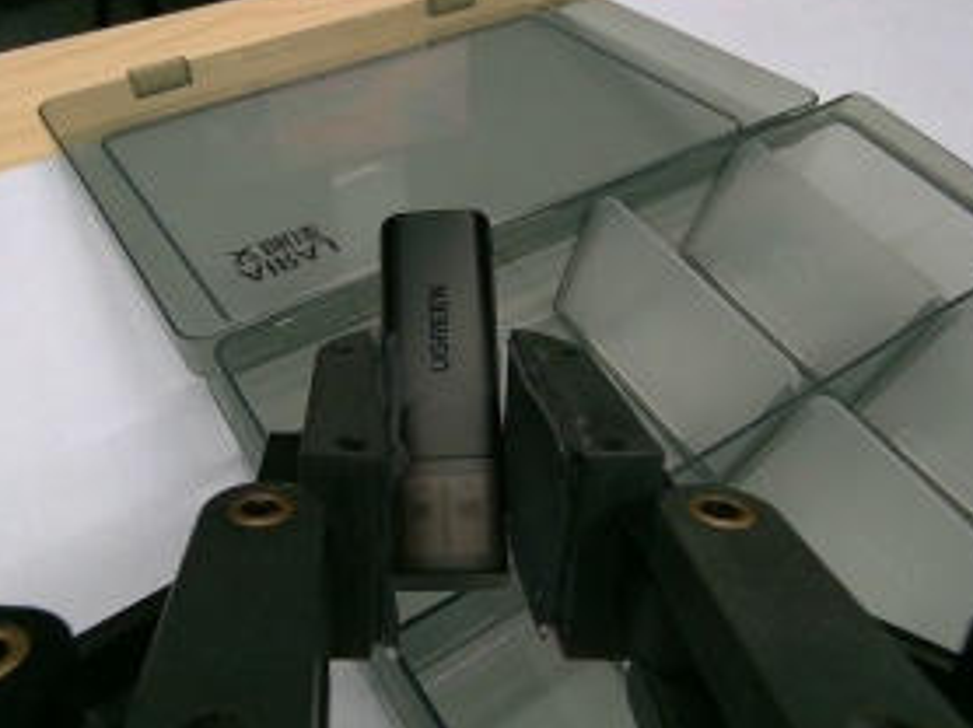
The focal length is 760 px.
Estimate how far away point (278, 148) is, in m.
0.232
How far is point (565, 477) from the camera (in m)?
0.080
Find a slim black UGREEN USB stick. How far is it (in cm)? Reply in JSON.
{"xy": [442, 386], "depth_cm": 10.4}
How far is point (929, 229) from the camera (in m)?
0.197
